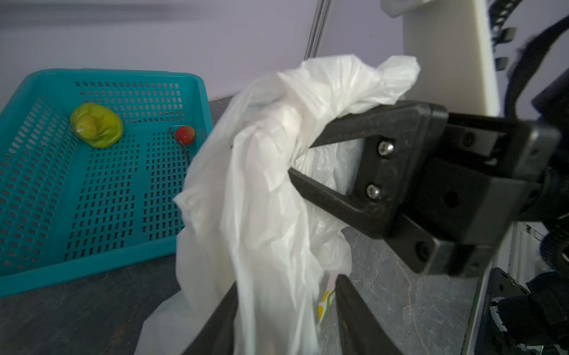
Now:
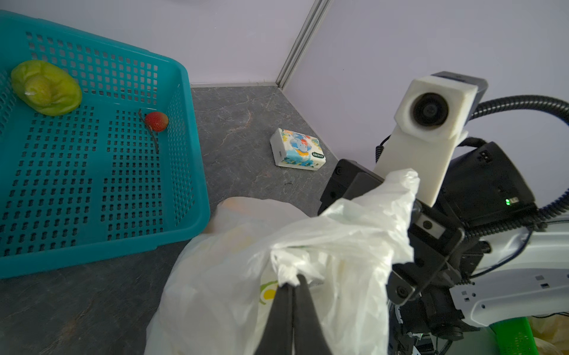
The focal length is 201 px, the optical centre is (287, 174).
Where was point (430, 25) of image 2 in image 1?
out of view
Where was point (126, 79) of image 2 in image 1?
[156, 103]
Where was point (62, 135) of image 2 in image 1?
[112, 162]
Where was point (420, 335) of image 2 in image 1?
[540, 349]
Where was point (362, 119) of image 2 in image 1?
hidden
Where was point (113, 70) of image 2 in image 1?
[144, 97]
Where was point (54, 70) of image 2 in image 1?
[98, 108]
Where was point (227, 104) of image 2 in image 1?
hidden
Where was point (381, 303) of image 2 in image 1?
moved
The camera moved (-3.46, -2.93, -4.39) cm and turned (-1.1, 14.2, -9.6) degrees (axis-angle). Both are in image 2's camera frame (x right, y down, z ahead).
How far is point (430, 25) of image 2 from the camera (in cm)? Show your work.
In image 1: out of view, so can't triangulate
Depth by eye ≈ 52.6 cm
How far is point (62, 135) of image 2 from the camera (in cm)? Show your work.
In image 1: (112, 162)
Lens distortion: small
With the camera's turn undone = (112, 162) rotated by (1.1, -14.2, 9.6) degrees = (4, 110)
Shift in x = 4 - 62 = -58 px
Pixels from centre = 4 - 287 = -283 px
Depth = (focal length × move right - pixels from centre × move ahead) / shift = (201 × (-3.46) - (-283) × (-4.39)) / (-58) = (-695.46 - 1242.37) / (-58) = -1937.83 / (-58) = 33.4 cm
